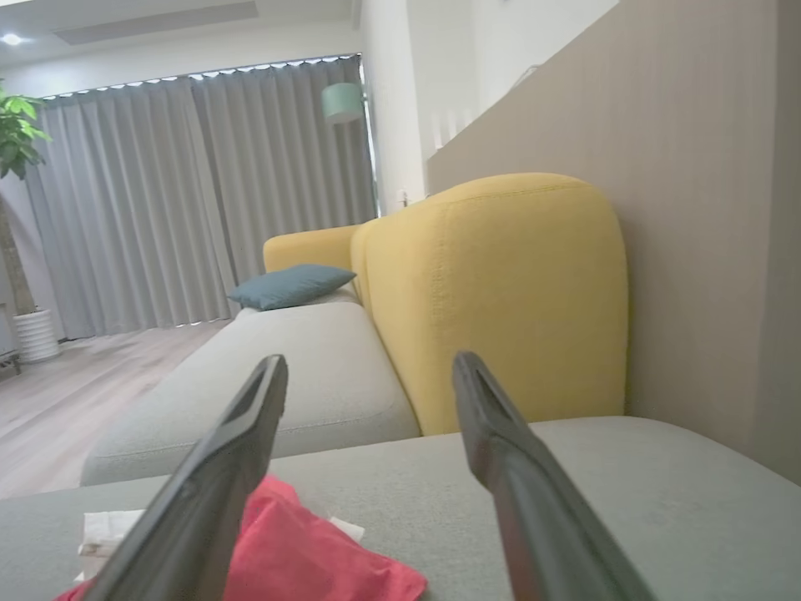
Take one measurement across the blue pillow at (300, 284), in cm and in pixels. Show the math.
Physical span ≈ 53.4 cm
Edge pixels: (236, 302), (350, 271)
Span in pixels = √((350 − 236)² + (302 − 271)²) = 118 px
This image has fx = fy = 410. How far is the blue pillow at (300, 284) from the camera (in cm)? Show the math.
Distance = focal length × physical span ÷ span in pixels = 410 × 53.4 ÷ 118 = 185.5 cm
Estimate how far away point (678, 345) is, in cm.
53.4
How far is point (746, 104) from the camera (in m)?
0.399
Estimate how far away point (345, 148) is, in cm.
359.7
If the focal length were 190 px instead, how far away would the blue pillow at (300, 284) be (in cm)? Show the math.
Distance = focal length × physical span ÷ span in pixels = 190 × 53.4 ÷ 118 = 86.0 cm
